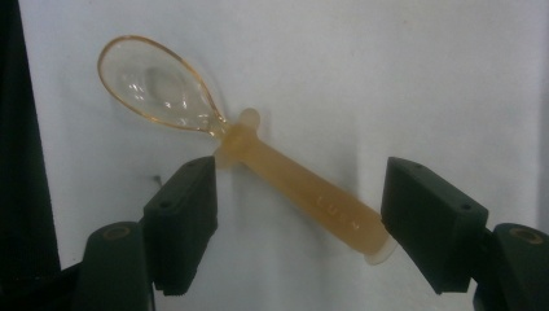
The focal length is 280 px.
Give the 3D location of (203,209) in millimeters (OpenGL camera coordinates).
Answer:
(-19, -15, -78)

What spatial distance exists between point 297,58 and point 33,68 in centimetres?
10.7

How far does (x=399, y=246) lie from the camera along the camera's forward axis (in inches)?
5.07

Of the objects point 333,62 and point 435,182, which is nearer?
point 435,182

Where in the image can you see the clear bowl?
(156, 83)

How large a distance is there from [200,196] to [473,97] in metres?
0.124

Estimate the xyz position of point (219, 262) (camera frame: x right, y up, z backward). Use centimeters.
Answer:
(-2.4, -4.7, -12.5)

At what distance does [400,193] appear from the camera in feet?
0.277

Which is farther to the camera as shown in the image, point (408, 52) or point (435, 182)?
point (408, 52)

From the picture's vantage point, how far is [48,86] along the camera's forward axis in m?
0.113

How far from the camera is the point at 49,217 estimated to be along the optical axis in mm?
126

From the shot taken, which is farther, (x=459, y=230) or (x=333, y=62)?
(x=333, y=62)

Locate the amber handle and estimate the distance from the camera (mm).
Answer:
[311,197], 116 mm

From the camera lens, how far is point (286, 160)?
117 mm

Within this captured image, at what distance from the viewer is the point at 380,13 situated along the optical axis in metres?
0.118

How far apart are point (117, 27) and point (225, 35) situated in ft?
0.143

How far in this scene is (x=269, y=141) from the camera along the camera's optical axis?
12.1 centimetres

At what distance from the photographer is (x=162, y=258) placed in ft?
0.207
